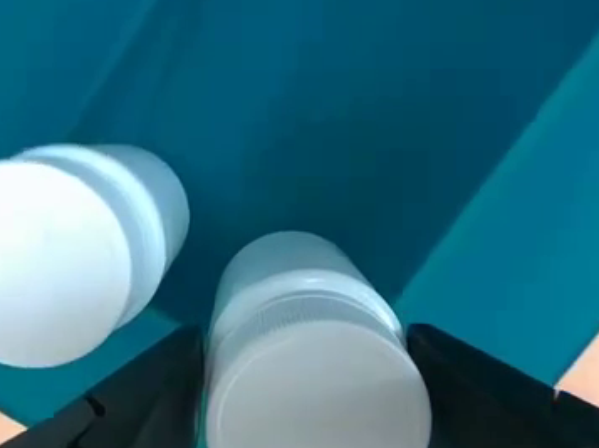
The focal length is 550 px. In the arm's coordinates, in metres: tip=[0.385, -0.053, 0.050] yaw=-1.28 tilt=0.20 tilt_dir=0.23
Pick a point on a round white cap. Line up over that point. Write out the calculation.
Round white cap: pixel (24, 252)
Where the gripper would land: (316, 354)
Gap right in the image ≈ -0.050 m
Gap up in the image ≈ 0.022 m
Image right, in the arm's axes = (cos(yaw), sin(yaw)) = (cos(-1.28), sin(-1.28)) = (0.287, -0.958)
Image up, in the arm's axes = (-sin(yaw), cos(yaw)) = (0.958, 0.287)
Move = gap right × image right + gap up × image up = -0.050 × (0.287, -0.958) + 0.022 × (0.958, 0.287) = (0.007, 0.054) m
Goal = tip + move = (0.385, -0.053) + (0.007, 0.054) = (0.392, 0.001) m
Distance to move = √(0.007² + 0.054²) = 0.054 m
Already lined up (within 0.02 m)? 0.054 ≥ 0.02, so no
